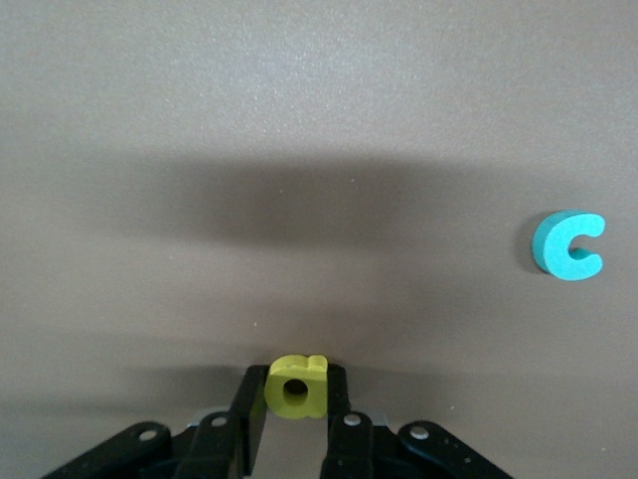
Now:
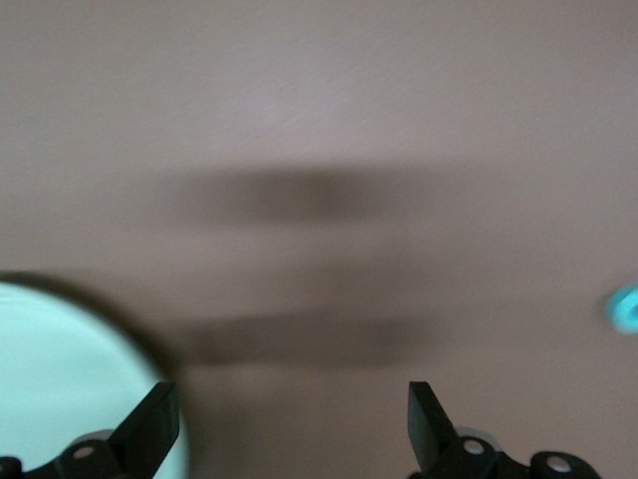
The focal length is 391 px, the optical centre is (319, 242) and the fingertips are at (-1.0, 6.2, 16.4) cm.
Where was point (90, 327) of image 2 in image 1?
out of view
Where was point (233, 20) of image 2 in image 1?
out of view
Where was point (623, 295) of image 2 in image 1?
[551, 225]
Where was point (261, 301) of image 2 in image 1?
out of view
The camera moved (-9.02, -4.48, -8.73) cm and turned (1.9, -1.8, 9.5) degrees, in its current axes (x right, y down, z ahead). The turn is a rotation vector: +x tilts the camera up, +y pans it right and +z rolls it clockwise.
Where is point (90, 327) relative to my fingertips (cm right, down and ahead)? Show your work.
Match in image 1: out of view, so can't triangulate
Estimated depth: about 19.9 cm
Right of the camera: about -11.8 cm
Down from the camera: about 4.4 cm
Offset = (right, down, depth) - fingertips = (-11.8, 4.4, 19.9) - (-1.0, 6.2, 16.4) = (-10.8, -1.8, 3.5) cm
Would closing now pinch that exact spot? no
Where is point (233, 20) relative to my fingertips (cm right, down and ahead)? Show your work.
Match in image 1: out of view, so can't triangulate
Estimated depth: about 19.1 cm
Right of the camera: about -4.2 cm
Down from the camera: about -11.0 cm
Offset = (right, down, depth) - fingertips = (-4.2, -11.0, 19.1) - (-1.0, 6.2, 16.4) = (-3.2, -17.2, 2.7) cm
Would closing now pinch that exact spot? no
